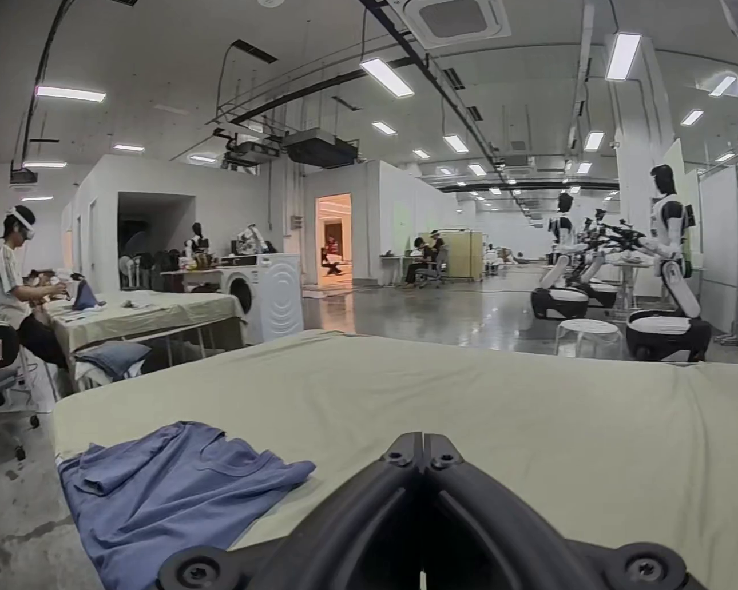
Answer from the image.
What is the distance between the camera and the point at x=514, y=252? -> The depth is 742 centimeters.
Estimate the distance that separates the point at x=194, y=116 and the point at x=173, y=222. -> Around 335 centimeters.
What's the depth to the point at x=173, y=222? -> The depth is 697 centimeters.
